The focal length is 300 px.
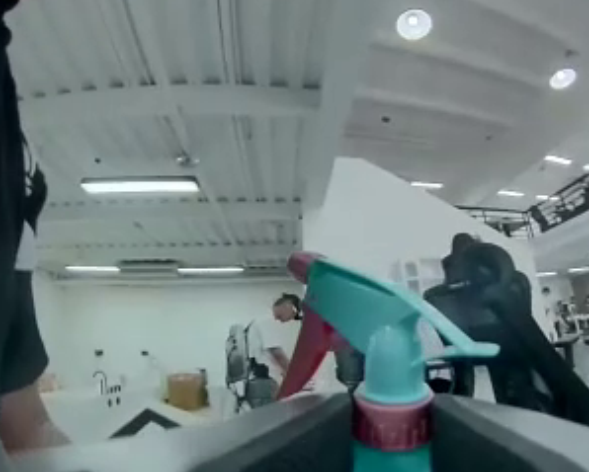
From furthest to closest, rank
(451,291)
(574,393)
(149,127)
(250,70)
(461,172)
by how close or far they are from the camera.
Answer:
1. (461,172)
2. (149,127)
3. (250,70)
4. (451,291)
5. (574,393)

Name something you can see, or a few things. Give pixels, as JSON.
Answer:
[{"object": "pink collar", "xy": [392, 421]}]

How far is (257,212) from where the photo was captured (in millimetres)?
4051

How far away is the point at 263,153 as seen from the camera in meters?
2.978

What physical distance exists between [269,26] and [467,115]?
5971 millimetres

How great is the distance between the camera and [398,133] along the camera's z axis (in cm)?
668.4

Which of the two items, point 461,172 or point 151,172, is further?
point 461,172

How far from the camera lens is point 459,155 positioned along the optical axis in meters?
6.835

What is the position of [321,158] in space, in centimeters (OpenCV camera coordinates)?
(21.5, -67.6, 260.4)

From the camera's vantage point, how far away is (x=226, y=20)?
5.402 feet

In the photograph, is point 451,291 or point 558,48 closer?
point 451,291

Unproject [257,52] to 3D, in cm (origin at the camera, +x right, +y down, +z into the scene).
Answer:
(-29.5, -119.5, 187.0)

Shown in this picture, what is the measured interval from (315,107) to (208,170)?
1.613 m

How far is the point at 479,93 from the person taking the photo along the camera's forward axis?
5.180 m

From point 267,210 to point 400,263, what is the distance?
1.930m

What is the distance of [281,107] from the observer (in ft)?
6.942

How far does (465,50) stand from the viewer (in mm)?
4363

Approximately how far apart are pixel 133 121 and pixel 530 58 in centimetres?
639.6
